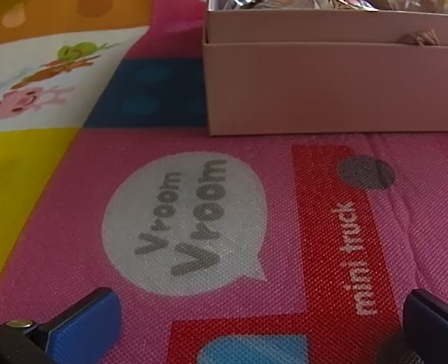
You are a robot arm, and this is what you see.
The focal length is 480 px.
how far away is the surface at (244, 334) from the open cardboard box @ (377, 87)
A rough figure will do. 15cm
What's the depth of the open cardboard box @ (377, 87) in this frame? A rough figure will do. 23cm
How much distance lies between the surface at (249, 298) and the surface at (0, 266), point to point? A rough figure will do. 10cm
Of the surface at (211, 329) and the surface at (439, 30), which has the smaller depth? the surface at (211, 329)
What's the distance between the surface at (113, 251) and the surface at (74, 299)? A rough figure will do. 3cm
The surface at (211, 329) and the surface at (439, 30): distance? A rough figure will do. 18cm
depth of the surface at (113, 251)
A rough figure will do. 19cm
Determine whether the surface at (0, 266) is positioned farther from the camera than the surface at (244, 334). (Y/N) Y
